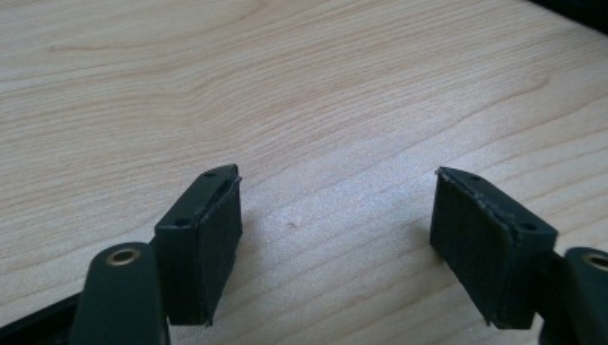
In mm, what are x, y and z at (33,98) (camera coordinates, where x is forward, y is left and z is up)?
(136, 108, 30)

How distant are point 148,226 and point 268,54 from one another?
0.086m

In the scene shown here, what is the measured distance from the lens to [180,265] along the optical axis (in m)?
0.070

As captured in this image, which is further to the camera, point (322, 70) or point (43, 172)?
point (322, 70)

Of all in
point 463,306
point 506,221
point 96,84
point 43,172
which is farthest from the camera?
point 96,84

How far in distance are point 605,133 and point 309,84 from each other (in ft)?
0.372

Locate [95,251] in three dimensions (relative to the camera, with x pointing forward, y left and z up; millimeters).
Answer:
(105, 64, -24)

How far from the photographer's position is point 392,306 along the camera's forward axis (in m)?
0.097

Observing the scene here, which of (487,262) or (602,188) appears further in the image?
(602,188)

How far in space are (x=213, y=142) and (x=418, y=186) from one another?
2.91 inches

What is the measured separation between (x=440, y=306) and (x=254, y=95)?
0.324 ft

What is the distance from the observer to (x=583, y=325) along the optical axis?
0.049 metres

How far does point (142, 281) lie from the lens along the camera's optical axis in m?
0.061

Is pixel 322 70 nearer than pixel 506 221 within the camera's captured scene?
No

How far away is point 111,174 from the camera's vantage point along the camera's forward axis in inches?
4.66

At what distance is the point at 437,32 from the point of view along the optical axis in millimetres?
156

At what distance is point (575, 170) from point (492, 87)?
4.4 centimetres

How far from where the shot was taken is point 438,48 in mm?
150

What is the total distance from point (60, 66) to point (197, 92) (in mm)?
63

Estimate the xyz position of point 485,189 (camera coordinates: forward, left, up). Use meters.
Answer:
(0.076, -0.040, -0.004)

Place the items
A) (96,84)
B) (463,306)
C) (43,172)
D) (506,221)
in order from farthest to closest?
(96,84), (43,172), (463,306), (506,221)

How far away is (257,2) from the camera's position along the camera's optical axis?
167mm

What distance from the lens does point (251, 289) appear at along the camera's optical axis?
0.099m
